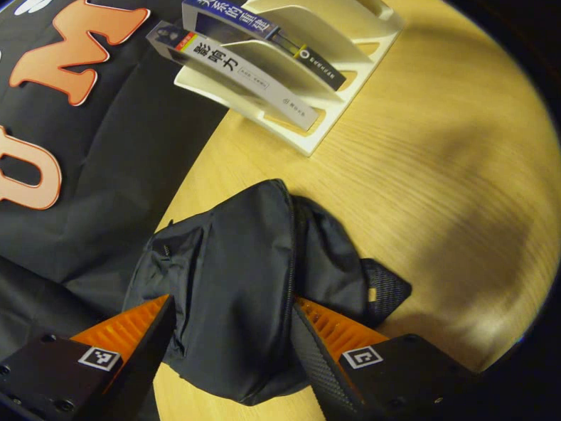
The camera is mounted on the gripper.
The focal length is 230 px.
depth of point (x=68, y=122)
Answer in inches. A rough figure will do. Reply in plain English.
About 15in.
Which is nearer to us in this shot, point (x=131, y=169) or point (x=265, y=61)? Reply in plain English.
Point (x=265, y=61) is nearer.
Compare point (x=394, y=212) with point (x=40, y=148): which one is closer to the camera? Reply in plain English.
The nearer one is point (x=394, y=212).
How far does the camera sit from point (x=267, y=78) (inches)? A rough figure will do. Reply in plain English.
That's 9in.
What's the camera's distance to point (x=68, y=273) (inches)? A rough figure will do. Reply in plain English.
That's 24in.
